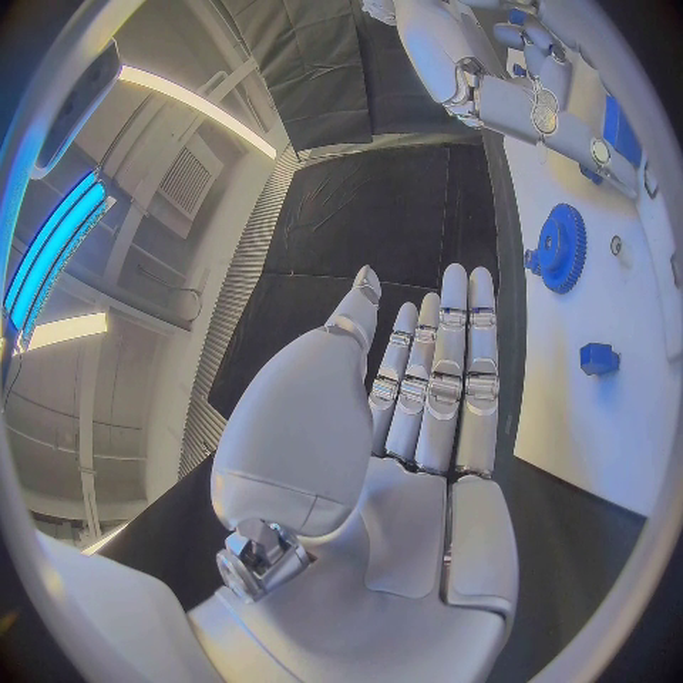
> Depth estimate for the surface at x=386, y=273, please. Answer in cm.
78
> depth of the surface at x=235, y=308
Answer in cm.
127
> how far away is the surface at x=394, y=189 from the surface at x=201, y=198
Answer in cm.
183
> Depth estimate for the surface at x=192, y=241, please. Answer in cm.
144
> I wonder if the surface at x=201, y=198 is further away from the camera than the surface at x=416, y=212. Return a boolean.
true
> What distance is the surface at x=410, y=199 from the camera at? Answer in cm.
80
